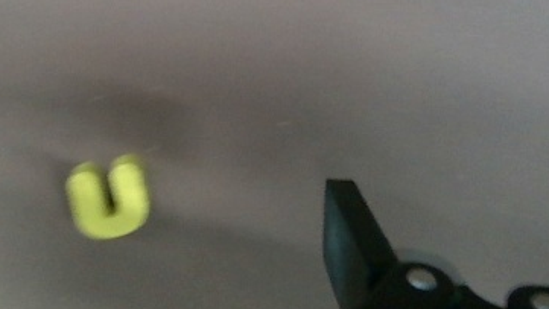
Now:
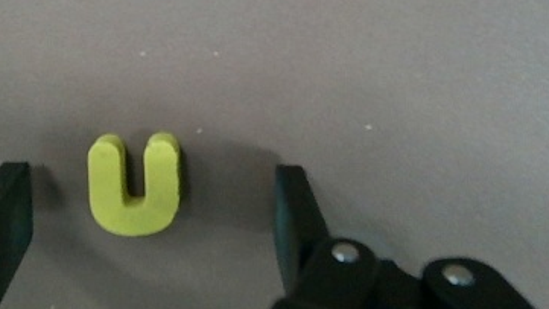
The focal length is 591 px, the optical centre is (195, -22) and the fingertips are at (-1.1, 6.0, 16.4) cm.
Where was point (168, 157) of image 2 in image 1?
[133, 175]
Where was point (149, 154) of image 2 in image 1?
[118, 175]
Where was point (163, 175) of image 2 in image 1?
[129, 189]
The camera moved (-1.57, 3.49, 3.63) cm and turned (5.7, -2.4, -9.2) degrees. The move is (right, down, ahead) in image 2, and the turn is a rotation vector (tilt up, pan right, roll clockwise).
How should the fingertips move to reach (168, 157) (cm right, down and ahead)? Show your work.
Match in image 1: (133, 175)
Lens distortion: small
Without the rotation = (133, 175) rotated by (-5.7, 2.4, 9.2) degrees = (119, 230)
Disparity in y = 230 - 157 = 73 px
Pixels from centre = 230 - (-22) = 252 px
Depth = (focal length * move down - pixels from centre * move ahead) / disparity = (591 * 3.49 - 252 * 3.63) / 73 = (2062.59 - 914.76) / 73 = 1147.83 / 73 = 15.7 cm
Right of the camera = (x - centre x) * depth / focal length = (168 - 195) * 15.7 / 591 = -0.7 cm
Down from the camera = (y - centre y) * depth / focal length = (157 - (-22)) * 15.7 / 591 = 4.8 cm
From the fingertips = (right, down, depth) - fingertips = (-0.7, 4.8, 15.7) - (-1.1, 6.0, 16.4) = (0.4, -1.2, -0.7) cm
Between the fingers? maybe
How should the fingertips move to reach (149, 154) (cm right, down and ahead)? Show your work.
Match in image 1: (118, 175)
Lens distortion: small
Without the rotation = (118, 175) rotated by (-5.7, 2.4, 9.2) degrees = (104, 228)
Disparity in y = 228 - 154 = 74 px
Pixels from centre = 228 - (-22) = 250 px
Depth = (focal length * move down - pixels from centre * move ahead) / disparity = (591 * 3.49 - 250 * 3.63) / 74 = (2062.59 - 907.5) / 74 = 1155.09 / 74 = 15.6 cm
Right of the camera = (x - centre x) * depth / focal length = (149 - 195) * 15.6 / 591 = -1.2 cm
Down from the camera = (y - centre y) * depth / focal length = (154 - (-22)) * 15.6 / 591 = 4.6 cm
From the fingertips = (right, down, depth) - fingertips = (-1.2, 4.6, 15.6) - (-1.1, 6.0, 16.4) = (-0.1, -1.4, -0.8) cm
Between the fingers? maybe
